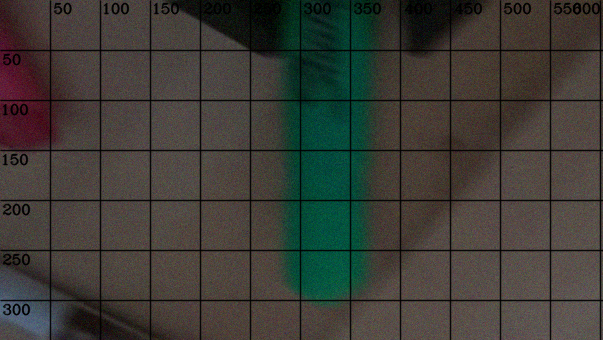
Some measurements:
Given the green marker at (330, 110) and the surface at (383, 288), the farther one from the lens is the surface at (383, 288).
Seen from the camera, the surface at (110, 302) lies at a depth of 129 mm.
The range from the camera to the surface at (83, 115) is 112 mm.
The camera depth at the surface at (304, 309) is 125 mm.
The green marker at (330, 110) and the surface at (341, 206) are 18 mm apart.
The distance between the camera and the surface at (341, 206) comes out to 102 mm.
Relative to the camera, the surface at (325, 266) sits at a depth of 105 mm.
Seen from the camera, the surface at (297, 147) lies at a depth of 99 mm.
